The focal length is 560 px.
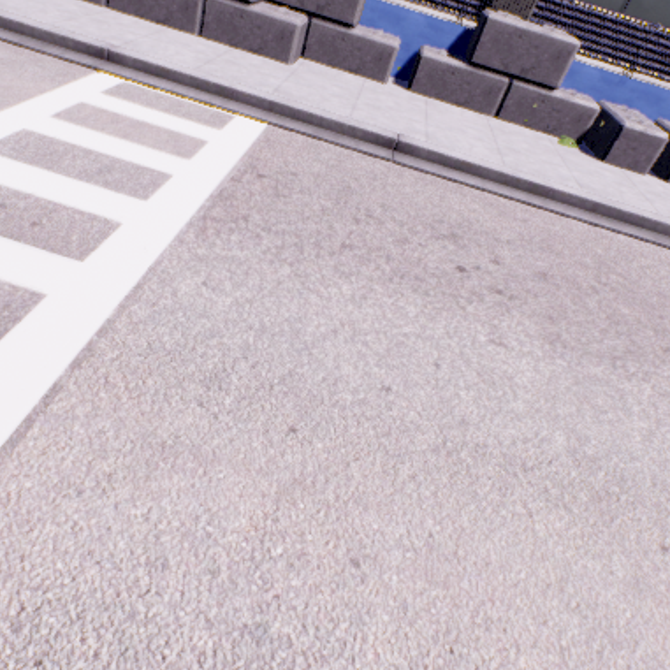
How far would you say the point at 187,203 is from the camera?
6.11 metres

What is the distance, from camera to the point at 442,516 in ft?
12.3

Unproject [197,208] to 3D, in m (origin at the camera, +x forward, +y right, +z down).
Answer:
(6.08, -1.53, -1.40)

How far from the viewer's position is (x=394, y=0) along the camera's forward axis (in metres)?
13.1

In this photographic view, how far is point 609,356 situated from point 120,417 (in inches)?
194

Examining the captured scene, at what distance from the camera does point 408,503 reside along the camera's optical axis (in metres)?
3.74

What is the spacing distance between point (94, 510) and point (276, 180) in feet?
17.2

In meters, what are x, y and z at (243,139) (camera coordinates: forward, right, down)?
(8.12, -1.37, -2.86)

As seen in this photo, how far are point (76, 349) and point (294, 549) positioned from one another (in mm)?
2095

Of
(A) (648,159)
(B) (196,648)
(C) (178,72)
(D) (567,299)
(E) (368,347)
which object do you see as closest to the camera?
(B) (196,648)

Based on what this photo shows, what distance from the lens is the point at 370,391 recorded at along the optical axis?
4.51 metres

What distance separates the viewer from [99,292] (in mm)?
4475

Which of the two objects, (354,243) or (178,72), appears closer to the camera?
(354,243)

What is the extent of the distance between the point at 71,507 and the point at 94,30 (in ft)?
31.4

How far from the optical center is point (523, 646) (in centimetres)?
320

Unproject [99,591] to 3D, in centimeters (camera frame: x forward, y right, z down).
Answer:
(271, -117, 126)

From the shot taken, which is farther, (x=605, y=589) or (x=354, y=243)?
(x=354, y=243)

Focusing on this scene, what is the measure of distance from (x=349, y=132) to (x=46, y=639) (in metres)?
8.44

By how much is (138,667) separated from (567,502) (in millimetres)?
3064

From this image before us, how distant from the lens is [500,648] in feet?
10.3

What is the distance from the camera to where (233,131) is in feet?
27.2

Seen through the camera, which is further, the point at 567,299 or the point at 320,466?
the point at 567,299

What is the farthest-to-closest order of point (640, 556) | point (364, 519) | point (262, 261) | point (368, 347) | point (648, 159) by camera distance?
1. point (648, 159)
2. point (262, 261)
3. point (368, 347)
4. point (640, 556)
5. point (364, 519)
